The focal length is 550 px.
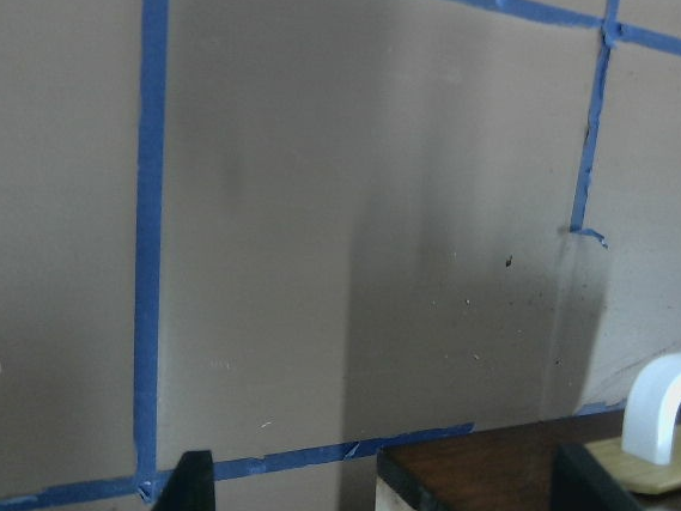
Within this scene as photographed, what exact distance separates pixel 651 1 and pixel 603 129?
78 millimetres

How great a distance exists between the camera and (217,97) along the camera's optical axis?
0.233 m

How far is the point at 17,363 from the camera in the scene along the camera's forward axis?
8.74 inches

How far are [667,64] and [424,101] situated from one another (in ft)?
0.576

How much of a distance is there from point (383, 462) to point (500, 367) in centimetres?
17.8

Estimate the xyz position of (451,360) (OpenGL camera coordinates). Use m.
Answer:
(0.064, -0.060, -0.317)

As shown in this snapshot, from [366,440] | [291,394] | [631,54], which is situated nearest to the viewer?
[291,394]

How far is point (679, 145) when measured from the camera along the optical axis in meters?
0.359

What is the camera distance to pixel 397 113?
0.885 ft

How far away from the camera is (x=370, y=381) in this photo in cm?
29.6

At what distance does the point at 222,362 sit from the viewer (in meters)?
0.258

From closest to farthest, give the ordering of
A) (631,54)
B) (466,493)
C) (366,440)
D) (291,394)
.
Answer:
1. (466,493)
2. (291,394)
3. (366,440)
4. (631,54)

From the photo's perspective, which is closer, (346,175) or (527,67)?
(346,175)

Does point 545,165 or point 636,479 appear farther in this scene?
point 545,165

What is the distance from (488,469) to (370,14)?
0.197 meters

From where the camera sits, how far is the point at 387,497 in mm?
178

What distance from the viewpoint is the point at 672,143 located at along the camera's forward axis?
0.356 meters

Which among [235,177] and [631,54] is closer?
[235,177]

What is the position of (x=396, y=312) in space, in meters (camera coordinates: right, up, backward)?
(0.030, -0.031, -0.294)

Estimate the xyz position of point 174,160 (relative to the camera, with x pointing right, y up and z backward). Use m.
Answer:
(-0.069, 0.039, -0.231)

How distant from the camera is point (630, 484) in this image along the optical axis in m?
0.157

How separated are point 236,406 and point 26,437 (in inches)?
3.50

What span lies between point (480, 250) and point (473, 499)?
17.8 cm
